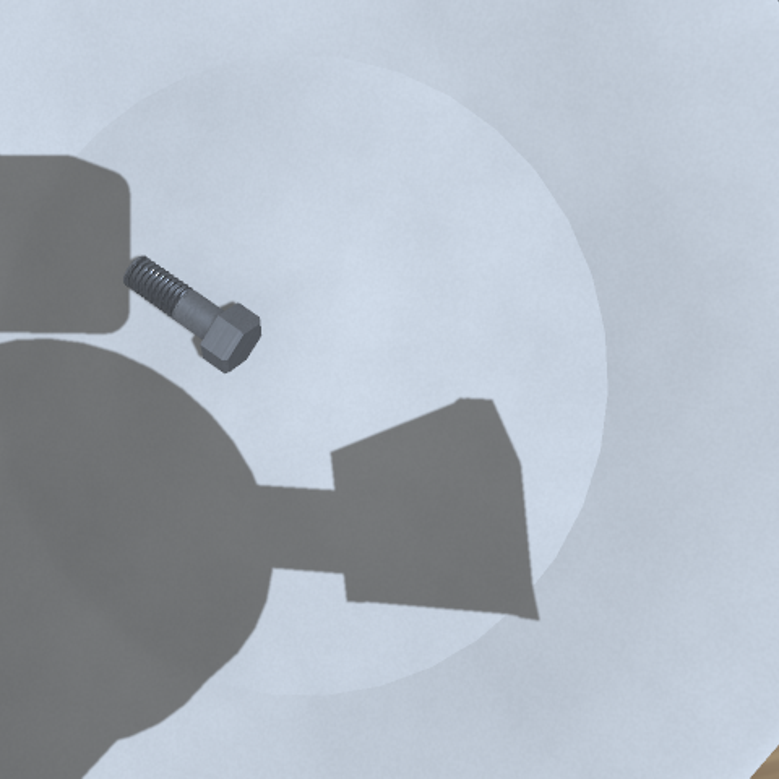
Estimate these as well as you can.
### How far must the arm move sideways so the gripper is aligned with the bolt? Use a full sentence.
Laterally, the bolt lies away from the gripper tips by 4.1 cm left.

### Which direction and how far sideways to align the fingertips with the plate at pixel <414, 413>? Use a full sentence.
The off-center distance of the plate from the gripper centerline is 0.5 cm right.

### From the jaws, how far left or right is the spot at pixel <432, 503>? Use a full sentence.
To line the gripper up with the spot at pixel <432, 503>, it needs to move 0.9 cm right.

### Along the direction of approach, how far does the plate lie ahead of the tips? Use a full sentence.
Depth-wise, along the approach, the plate lies in front of the fingers by 9.6 cm.

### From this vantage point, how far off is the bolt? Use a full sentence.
The distance from the camera to the bolt is 20.8 cm.

